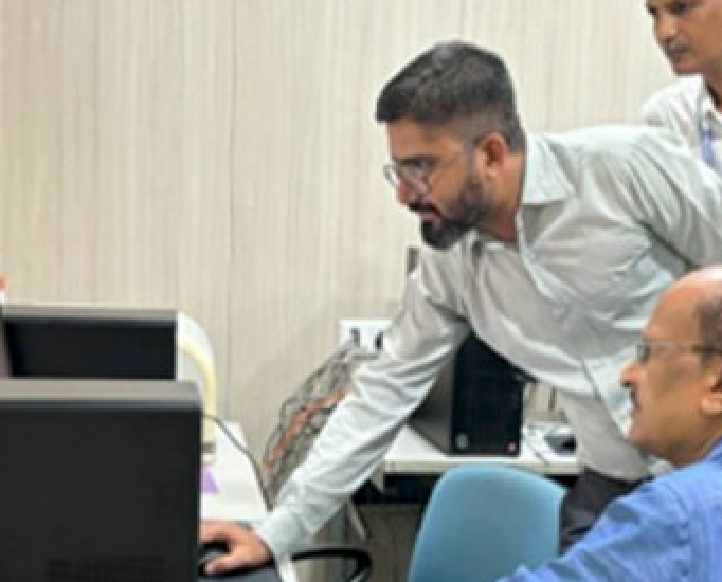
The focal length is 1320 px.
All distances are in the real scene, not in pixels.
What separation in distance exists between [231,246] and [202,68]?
1.60 ft

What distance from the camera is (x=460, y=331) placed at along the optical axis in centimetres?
253

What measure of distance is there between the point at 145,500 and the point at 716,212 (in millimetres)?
1318

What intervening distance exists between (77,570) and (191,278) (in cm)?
227

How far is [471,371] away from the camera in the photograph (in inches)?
126

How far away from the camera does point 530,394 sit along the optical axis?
375 centimetres

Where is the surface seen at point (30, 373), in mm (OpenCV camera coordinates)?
(-630, 158, 2535)

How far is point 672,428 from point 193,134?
2.29 metres

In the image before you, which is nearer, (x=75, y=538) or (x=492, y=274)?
(x=75, y=538)

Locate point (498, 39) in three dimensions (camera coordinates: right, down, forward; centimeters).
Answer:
(39, -71, 374)

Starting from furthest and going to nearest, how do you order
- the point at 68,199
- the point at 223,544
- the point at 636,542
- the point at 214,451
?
the point at 68,199 > the point at 214,451 > the point at 223,544 > the point at 636,542

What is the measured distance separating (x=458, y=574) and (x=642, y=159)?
823 millimetres

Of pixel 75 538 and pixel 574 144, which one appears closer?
pixel 75 538

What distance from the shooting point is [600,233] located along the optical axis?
2.32m

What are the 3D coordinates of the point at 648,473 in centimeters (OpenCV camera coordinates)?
(52, 33, 235)

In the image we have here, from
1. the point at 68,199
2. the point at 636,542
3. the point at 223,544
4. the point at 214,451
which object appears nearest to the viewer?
the point at 636,542

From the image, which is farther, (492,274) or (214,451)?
(214,451)

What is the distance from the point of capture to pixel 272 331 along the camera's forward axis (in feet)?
12.2

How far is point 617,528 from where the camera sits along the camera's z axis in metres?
1.44

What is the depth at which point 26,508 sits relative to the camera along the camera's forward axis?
143 cm

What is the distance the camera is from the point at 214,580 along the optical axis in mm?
2027

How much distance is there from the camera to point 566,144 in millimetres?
2373

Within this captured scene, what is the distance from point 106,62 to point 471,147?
1638 mm
